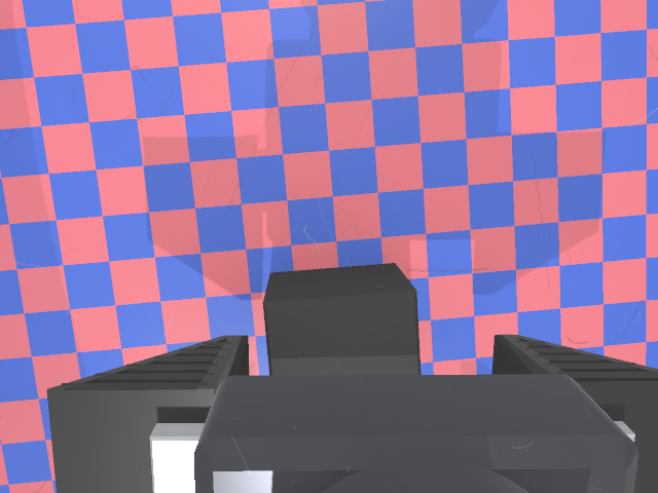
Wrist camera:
Looking at this photo, would you say the spot at column 22, row 327 is nearer to the camera than the block located at column 342, row 321?

Nope.

Estimate the camera's range to the spot at column 51, row 49. I need it in mm. A rough figure will do. Spell it out.

One hundred seventy-six millimetres.

Give the 3D distance separating the block located at column 342, row 321 and the spot at column 51, row 49. I need it in mm. A rough figure will do. Spell it out.

One hundred thirteen millimetres.

Which is farther out, the spot at column 309, row 303 or the spot at column 554, row 125?

The spot at column 554, row 125.

The spot at column 173, row 93 — depth (mm)? A rough figure will do. Spell it out.

One hundred eighty millimetres.

distance camera the spot at column 65, row 97
I need it in mm. A rough figure will do. Spell it out.

One hundred seventy-eight millimetres.

Tell me the distance from the viewpoint to the spot at column 72, row 133. I need it in mm. A rough figure will do. Spell it out.

One hundred eighty millimetres.

